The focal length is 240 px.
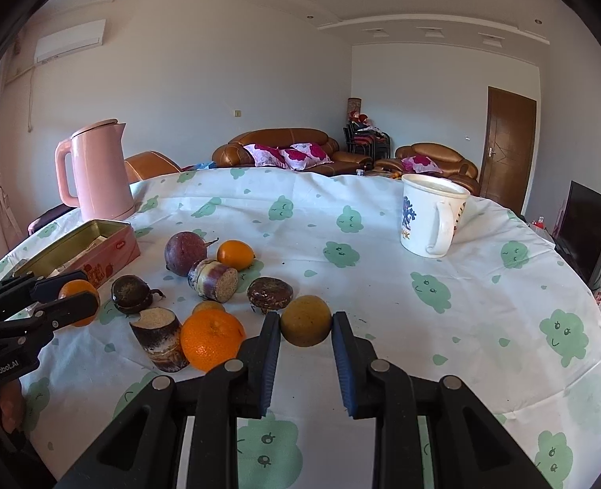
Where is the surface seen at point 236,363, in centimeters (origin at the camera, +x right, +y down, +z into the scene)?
(-2.3, 4.2, 7.7)

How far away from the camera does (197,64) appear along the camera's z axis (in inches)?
79.90

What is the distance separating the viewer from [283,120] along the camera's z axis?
320.3 centimetres

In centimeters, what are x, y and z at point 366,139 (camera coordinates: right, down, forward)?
(108.2, -173.9, 363.7)

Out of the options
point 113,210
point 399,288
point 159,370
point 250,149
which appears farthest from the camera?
point 250,149

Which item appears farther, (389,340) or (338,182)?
(338,182)

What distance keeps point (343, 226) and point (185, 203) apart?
0.323m

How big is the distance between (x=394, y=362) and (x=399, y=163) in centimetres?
350.8

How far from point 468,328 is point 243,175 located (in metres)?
0.455

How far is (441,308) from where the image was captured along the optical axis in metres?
0.207

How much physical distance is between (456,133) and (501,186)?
113.1cm

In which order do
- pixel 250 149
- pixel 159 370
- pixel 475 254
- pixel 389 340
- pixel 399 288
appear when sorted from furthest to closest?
pixel 250 149 > pixel 475 254 > pixel 399 288 > pixel 389 340 > pixel 159 370

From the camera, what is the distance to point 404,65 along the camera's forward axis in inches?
123.17

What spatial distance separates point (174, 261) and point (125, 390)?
0.464 feet

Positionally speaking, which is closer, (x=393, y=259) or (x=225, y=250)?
(x=225, y=250)

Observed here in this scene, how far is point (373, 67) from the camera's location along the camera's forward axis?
3.514 m

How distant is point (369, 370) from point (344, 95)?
192.39 inches

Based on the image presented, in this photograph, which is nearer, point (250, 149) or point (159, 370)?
point (159, 370)

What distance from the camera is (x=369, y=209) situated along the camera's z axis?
0.392 metres

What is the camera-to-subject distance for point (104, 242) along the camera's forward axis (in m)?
0.234

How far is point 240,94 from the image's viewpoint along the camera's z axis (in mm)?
2582

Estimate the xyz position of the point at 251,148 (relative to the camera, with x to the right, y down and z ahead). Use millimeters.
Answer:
(-546, -1058, 2505)

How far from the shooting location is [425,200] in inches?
10.41
